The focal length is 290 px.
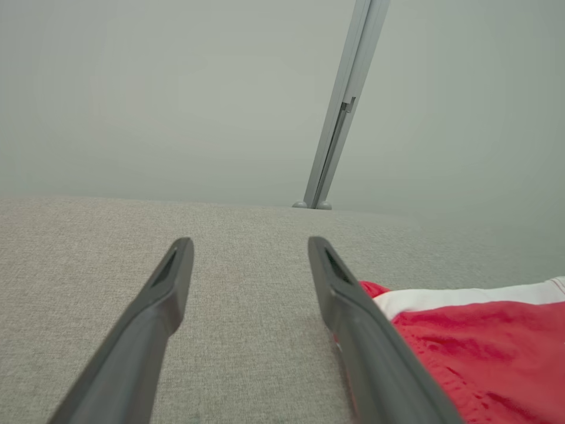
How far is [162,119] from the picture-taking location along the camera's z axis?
1.923 feet

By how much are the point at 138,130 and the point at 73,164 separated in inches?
6.40

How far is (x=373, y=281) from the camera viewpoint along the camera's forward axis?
29.6cm

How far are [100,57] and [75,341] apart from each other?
1.764 feet

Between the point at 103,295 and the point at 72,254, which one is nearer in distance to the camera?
the point at 103,295

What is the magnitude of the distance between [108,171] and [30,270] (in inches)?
17.54

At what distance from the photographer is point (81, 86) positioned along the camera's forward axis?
1.714ft

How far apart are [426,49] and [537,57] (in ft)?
0.957

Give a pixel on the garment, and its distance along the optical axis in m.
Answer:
(499,347), 0.226 m

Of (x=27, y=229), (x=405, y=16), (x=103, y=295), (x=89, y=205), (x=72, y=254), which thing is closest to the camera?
(x=103, y=295)

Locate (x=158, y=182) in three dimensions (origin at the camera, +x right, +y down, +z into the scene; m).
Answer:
(-0.285, -0.069, 0.647)

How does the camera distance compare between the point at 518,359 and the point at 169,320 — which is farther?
the point at 518,359

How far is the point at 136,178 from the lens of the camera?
63.1 centimetres

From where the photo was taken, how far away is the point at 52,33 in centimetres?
47.3

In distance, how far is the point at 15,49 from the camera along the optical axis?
1.531 ft

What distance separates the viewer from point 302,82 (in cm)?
62.0

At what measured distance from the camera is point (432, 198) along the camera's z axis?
2.815 ft

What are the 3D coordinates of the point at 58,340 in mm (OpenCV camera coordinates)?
(-150, 86, 174)
